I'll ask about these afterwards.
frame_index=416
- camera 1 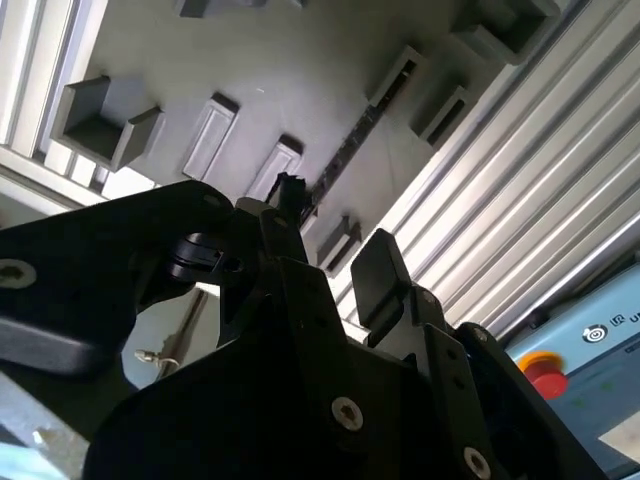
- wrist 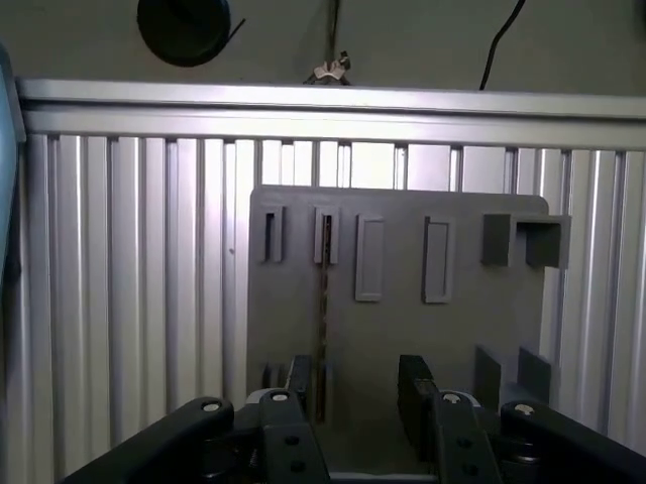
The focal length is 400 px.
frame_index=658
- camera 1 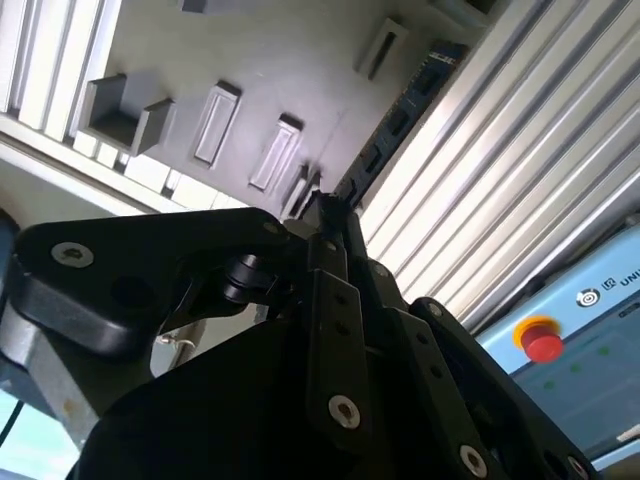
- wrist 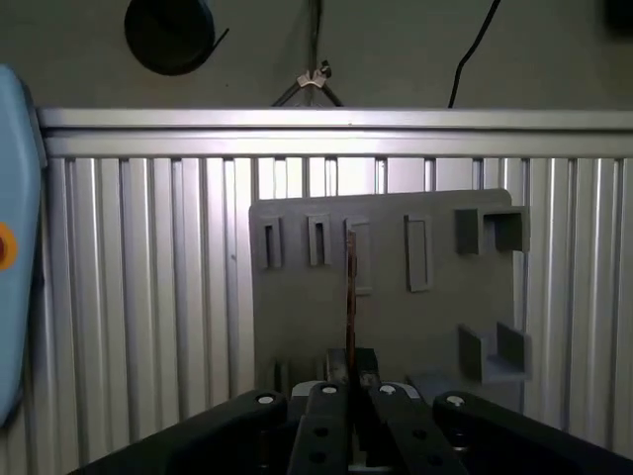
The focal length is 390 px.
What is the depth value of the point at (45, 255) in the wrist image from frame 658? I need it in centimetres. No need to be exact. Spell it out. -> Thirty centimetres
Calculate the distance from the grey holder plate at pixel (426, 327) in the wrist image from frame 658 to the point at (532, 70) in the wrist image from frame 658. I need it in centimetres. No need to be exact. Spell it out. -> One hundred twelve centimetres
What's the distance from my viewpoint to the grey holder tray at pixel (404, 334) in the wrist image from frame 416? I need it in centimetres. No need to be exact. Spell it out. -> Twenty-eight centimetres
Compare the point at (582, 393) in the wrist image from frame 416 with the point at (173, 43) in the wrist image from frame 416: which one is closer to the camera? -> The point at (582, 393) in the wrist image from frame 416
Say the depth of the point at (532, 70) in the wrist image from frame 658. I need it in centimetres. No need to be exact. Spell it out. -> One hundred twelve centimetres
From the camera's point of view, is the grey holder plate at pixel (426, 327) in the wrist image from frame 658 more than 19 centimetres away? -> Yes
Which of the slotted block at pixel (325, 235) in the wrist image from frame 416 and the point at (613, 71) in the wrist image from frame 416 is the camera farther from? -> The point at (613, 71) in the wrist image from frame 416
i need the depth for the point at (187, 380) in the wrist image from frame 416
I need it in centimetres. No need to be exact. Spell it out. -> Twenty-eight centimetres
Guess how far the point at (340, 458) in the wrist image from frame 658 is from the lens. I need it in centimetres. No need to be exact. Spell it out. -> Eight centimetres
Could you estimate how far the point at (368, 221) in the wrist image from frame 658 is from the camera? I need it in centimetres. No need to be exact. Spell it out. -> Twenty-nine centimetres
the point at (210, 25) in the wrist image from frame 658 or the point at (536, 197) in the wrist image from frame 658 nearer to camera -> The point at (536, 197) in the wrist image from frame 658
